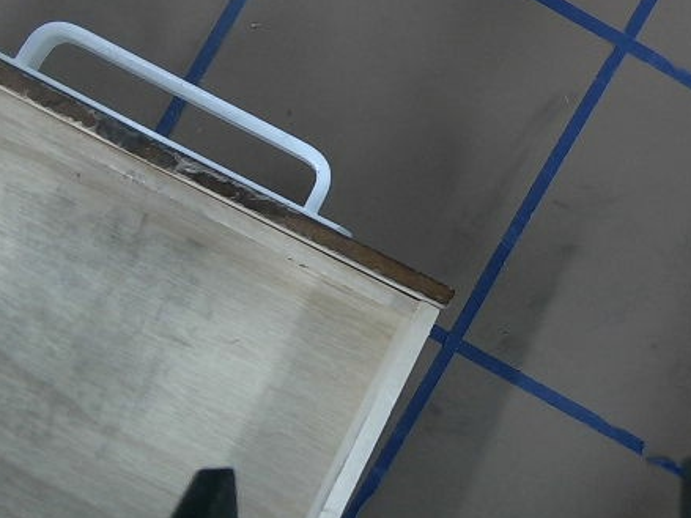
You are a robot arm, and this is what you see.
finger-to-white handle gap	30.4 centimeters
